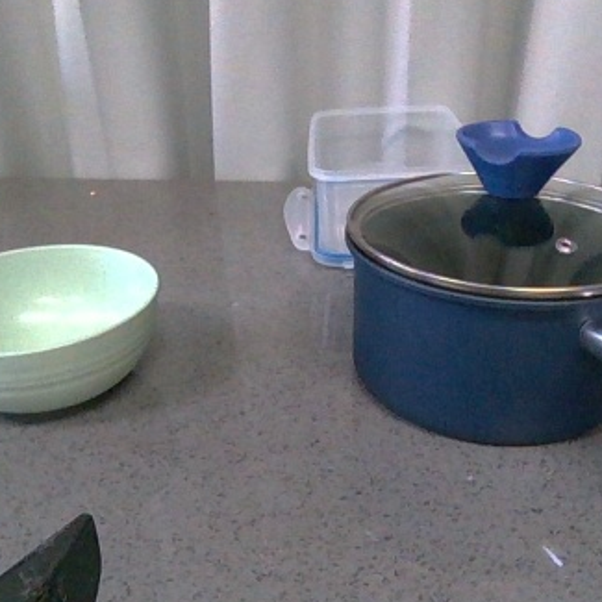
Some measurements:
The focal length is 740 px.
Operator: i need the depth for the green bowl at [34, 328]
Give it in cm.
Robot: 45.2 cm.
Operator: How much left-right adjustment before the fingers are lined up with the green bowl? Give it in cm.
Robot: 19.0 cm to the left.
